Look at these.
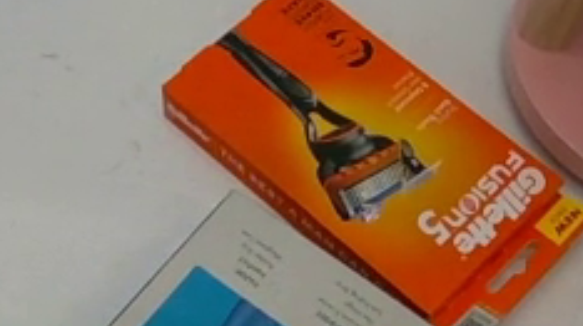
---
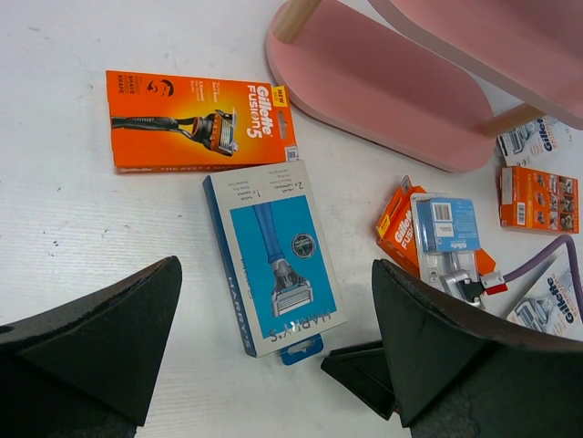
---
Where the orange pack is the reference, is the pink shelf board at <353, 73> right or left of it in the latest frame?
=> left
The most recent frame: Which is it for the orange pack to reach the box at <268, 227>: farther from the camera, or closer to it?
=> closer
